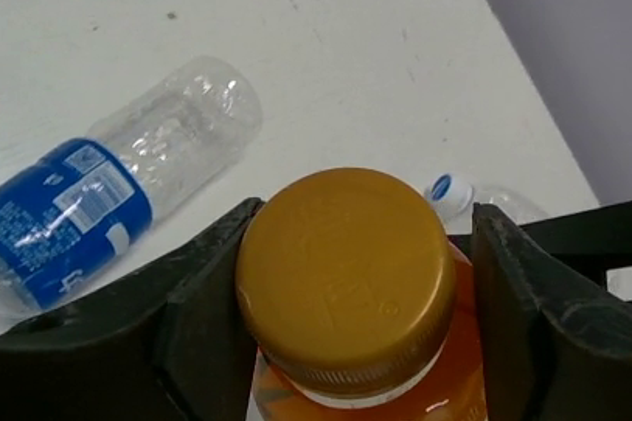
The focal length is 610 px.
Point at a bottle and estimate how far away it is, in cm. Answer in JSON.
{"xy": [27, 246], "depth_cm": 27.2}
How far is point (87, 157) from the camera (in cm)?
30.2
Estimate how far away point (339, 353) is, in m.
0.101
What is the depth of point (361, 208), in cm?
11.7
